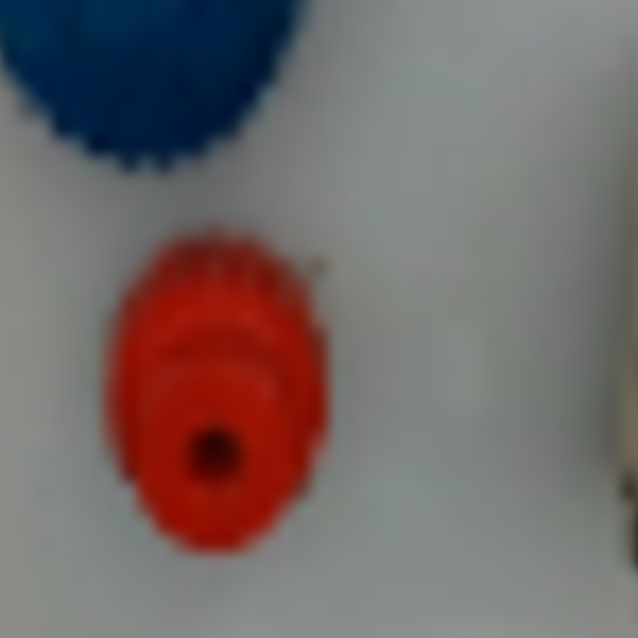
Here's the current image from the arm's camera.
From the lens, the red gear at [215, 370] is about 13.0 in away.
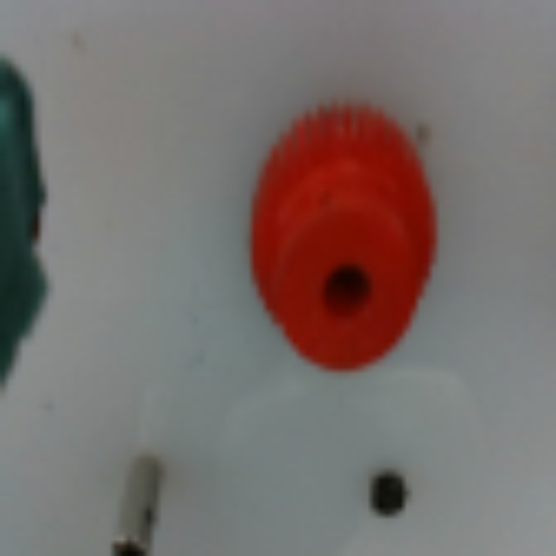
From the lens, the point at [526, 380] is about 12.1 in away.
